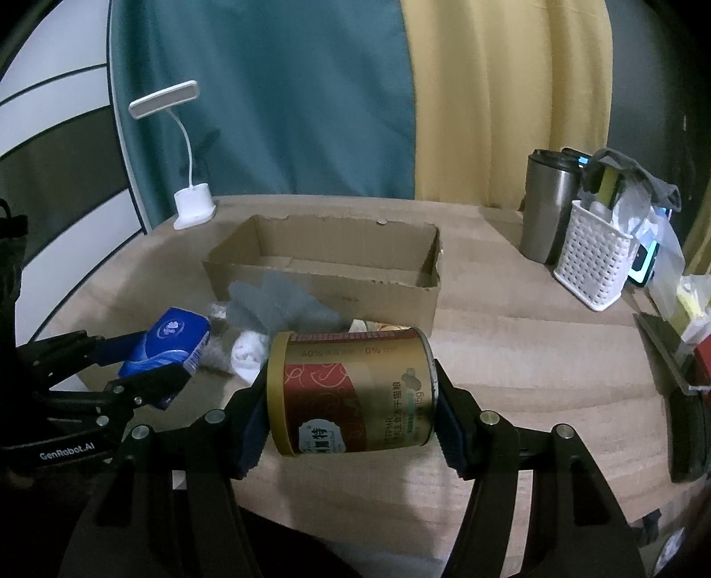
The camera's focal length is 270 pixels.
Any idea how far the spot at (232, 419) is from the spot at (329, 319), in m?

0.179 meters

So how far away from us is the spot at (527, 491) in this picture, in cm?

13.0 centimeters

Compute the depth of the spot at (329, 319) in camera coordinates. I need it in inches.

9.9 inches

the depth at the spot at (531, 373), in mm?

210 millimeters

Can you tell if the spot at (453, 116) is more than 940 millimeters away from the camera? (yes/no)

No

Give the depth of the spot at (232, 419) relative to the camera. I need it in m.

0.073 meters

